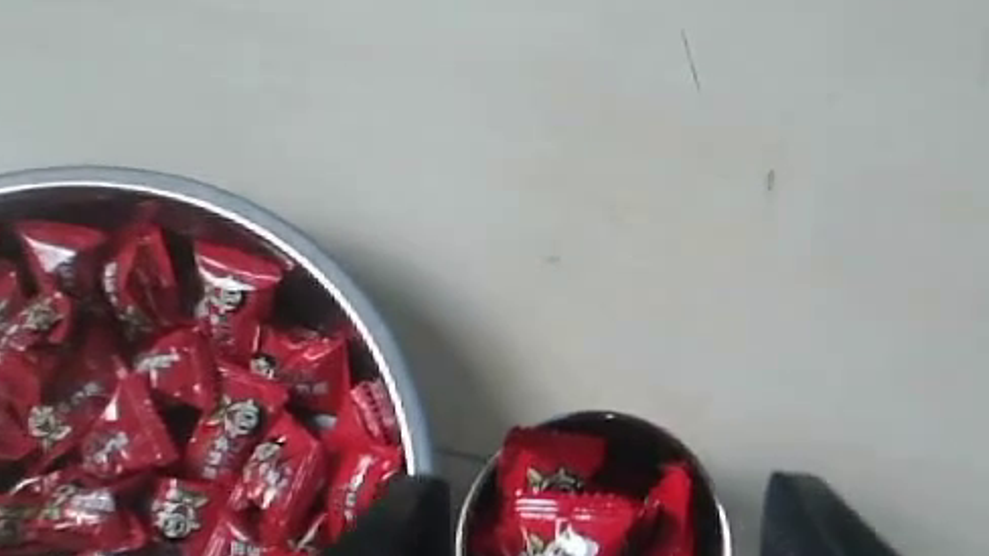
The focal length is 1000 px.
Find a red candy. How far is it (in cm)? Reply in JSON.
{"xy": [240, 281], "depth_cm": 31.9}
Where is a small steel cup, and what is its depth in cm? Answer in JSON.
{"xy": [627, 433], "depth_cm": 25.2}
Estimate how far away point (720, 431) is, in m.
0.33
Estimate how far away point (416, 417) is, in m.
0.29
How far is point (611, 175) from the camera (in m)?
0.36
